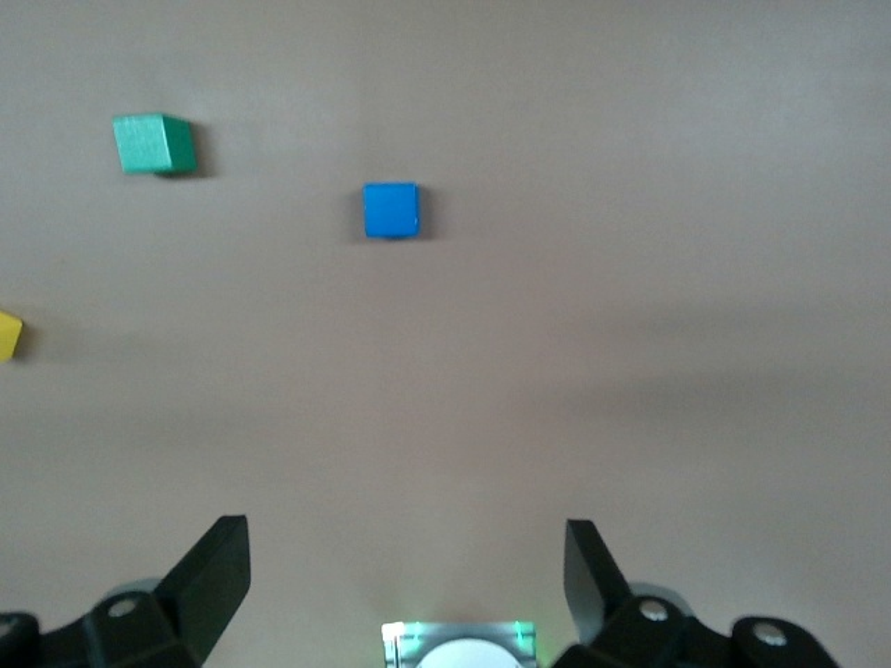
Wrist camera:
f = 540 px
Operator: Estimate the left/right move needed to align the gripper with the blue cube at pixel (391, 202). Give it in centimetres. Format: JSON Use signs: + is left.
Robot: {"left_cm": 3.9}
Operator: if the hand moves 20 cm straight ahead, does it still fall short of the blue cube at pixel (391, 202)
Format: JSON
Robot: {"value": true}
